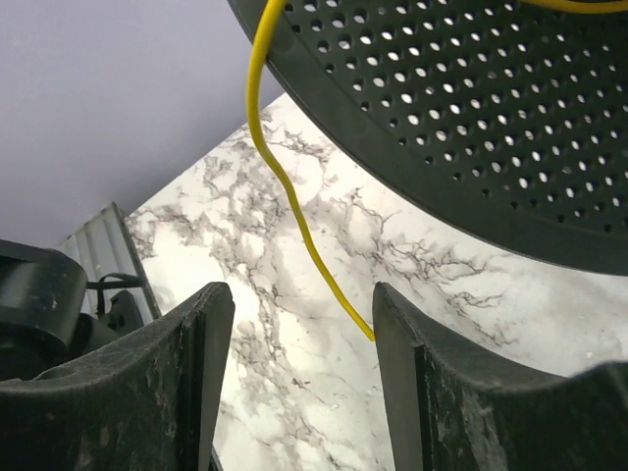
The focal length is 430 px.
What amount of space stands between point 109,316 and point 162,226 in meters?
0.129

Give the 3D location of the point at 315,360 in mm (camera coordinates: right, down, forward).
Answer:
(1, 91, 309)

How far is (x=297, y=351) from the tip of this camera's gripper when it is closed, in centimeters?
18.3

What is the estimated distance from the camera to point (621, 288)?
0.250m

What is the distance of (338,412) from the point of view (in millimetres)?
277

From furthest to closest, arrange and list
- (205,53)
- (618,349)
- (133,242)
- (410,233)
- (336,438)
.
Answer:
1. (205,53)
2. (133,242)
3. (410,233)
4. (336,438)
5. (618,349)

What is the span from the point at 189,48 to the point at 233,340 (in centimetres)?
38.9

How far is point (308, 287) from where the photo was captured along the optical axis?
354 millimetres

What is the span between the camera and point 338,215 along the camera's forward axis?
393 millimetres

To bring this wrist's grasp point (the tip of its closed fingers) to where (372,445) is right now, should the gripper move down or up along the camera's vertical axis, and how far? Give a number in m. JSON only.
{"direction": "down", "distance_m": 0.108}

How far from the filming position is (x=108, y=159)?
56.2 cm

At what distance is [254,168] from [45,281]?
0.861 feet

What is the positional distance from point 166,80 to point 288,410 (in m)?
0.447

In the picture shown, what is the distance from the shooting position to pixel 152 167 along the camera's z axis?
0.596 metres

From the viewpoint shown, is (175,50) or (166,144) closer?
(175,50)

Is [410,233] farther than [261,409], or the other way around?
[410,233]

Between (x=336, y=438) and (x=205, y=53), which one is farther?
(x=205, y=53)

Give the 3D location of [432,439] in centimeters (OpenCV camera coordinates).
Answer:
(2.0, 3.4, 7.1)

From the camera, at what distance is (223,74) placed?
581 millimetres

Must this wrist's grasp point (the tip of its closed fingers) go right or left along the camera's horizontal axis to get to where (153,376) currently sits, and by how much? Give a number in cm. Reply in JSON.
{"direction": "left", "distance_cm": 2.5}

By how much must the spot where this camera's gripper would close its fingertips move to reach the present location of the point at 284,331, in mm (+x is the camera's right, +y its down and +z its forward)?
(-19, 56, 188)

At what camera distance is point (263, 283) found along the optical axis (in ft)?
1.245

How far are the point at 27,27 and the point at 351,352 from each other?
481 millimetres

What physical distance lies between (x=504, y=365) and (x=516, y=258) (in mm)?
238

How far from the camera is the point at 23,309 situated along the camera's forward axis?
0.274 m

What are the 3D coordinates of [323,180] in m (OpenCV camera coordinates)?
(0.009, -0.056, 0.433)

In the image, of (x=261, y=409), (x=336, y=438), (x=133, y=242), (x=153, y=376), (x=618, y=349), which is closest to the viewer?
(x=153, y=376)
